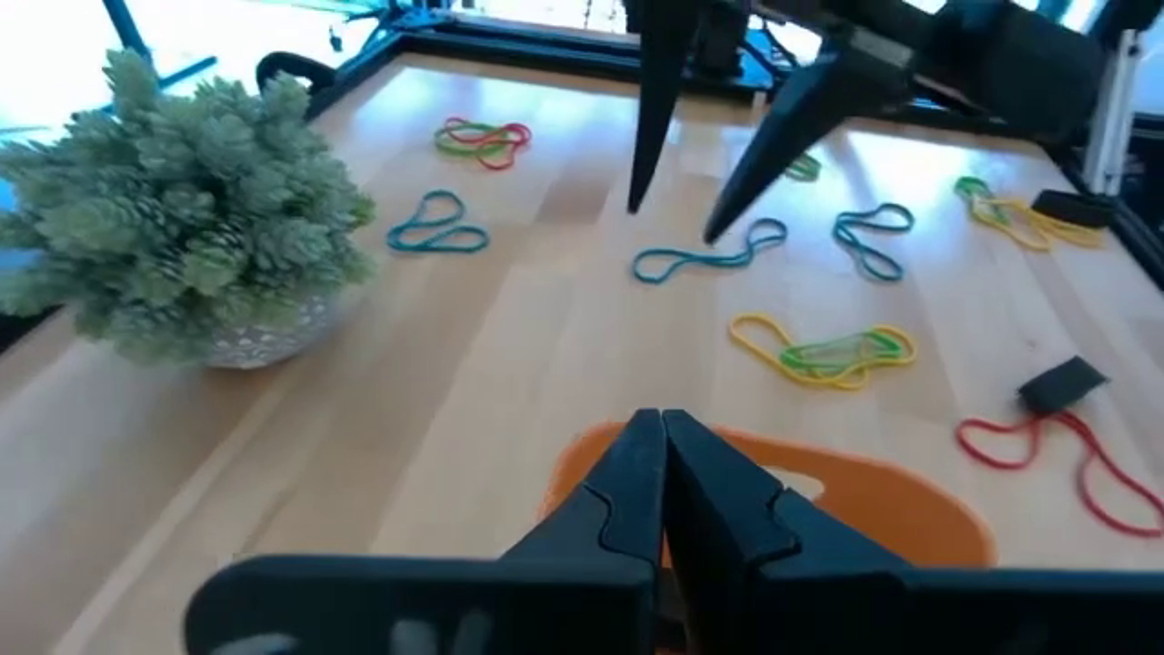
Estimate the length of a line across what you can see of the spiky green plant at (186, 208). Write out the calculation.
True size: about 11.0 cm
Endpoints: (186, 99), (186, 359)
Size in the image = 359 - 99 = 260 px
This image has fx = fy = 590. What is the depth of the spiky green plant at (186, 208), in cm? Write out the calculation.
Depth = focal length * true size / size in the image = 590 * 11.0 / 260 = 25.0 cm
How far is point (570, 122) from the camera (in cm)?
57.9
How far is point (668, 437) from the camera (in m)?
0.092
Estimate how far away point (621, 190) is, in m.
0.490
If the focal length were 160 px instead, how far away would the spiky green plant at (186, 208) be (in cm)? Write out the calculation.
Depth = focal length * true size / size in the image = 160 * 11.0 / 260 = 6.8 cm
